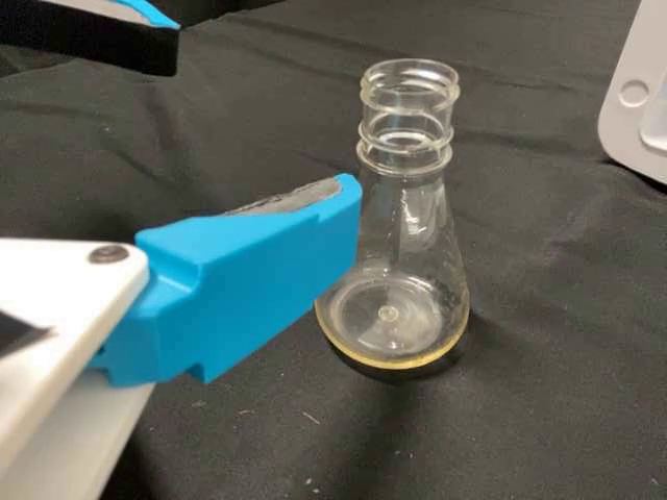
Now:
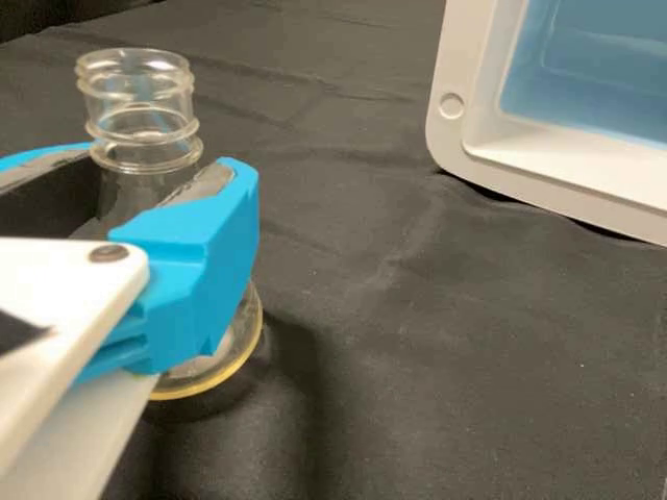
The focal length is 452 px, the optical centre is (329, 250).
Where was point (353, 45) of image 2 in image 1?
[513, 32]
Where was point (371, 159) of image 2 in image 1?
[532, 145]
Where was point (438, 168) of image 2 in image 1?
[607, 157]
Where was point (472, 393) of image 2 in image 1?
[636, 369]
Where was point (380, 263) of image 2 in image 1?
[542, 242]
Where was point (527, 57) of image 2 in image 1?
out of view
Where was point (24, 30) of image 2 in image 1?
[205, 15]
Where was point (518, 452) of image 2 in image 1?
out of view
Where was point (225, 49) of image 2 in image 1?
[384, 36]
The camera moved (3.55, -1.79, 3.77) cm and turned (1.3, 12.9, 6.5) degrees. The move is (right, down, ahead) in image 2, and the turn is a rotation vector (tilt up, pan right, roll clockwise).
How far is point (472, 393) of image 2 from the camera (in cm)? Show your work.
Same point in image 1: (636, 369)
Lens distortion: small
Corrected for the turn = (636, 369) rotated by (-1.3, -12.9, -6.5) degrees = (517, 339)
Parallax in y = 339 - 393 = -54 px
Pixels from centre = 339 - 250 = 89 px
Depth = (focal length * move down - pixels from centre * move ahead) / parallax = (452 * (-1.79) - 89 * 3.77) / (-54) = (-809.08 - 335.53) / (-54) = -1144.61 / (-54) = 21.2 cm
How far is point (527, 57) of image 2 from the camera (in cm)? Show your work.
Same point in image 1: out of view, so can't triangulate
Depth by eye ≈ 40.5 cm
